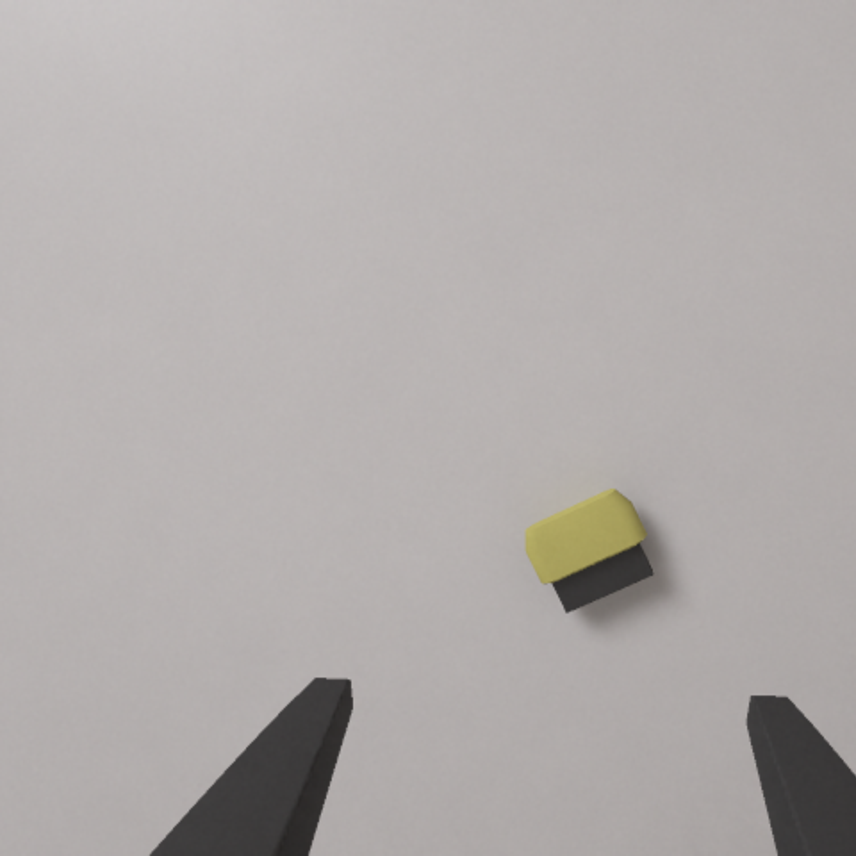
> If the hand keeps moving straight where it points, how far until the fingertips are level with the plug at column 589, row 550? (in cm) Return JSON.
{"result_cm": 8.5}
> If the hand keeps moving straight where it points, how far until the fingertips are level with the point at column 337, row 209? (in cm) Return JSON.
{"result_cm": 13.4}
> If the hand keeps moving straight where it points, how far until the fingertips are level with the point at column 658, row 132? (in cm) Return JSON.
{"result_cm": 13.6}
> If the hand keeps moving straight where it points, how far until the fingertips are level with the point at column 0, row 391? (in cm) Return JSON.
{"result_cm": 12.0}
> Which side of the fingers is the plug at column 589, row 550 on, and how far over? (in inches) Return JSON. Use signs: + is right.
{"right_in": 0.4}
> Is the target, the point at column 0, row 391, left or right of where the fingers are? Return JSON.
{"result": "left"}
